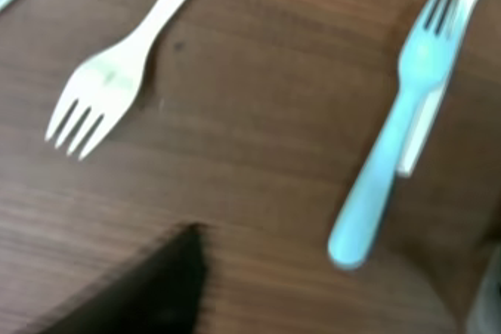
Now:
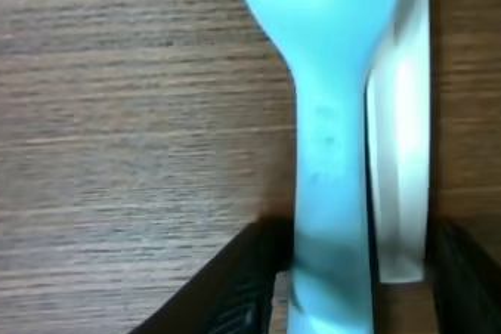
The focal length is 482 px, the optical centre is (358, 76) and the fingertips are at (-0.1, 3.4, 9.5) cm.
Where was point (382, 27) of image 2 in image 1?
[433, 87]
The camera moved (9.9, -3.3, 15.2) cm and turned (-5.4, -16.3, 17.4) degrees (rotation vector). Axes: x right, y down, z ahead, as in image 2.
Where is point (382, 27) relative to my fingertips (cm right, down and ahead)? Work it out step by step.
Same point in image 1: (433, 87)
Lens distortion: small
Without the rotation = (433, 87) rotated by (5.4, 16.3, -17.4) degrees = (575, -6)
Parallax in x = 575 - 382 = 193 px
Pixels from centre = 575 - 358 = 217 px
Depth = (focal length × move right - pixels from centre × move ahead) / parallax = (482 × 9.9 - 217 × 15.2) / 193 = (4771.8 - 3298.4) / 193 = 1473.4 / 193 = 7.6 cm
Right of the camera = (x - centre x) × depth / focal length = (382 - 358) × 7.6 / 482 = 0.4 cm
Down from the camera = (y - centre y) × depth / focal length = (27 - 76) × 7.6 / 482 = -0.8 cm
Offset = (right, down, depth) - fingertips = (0.4, -0.8, 7.6) - (-0.1, 3.4, 9.5) = (0.5, -4.2, -1.9) cm
If I closed now, would that point be between the fingertips? no
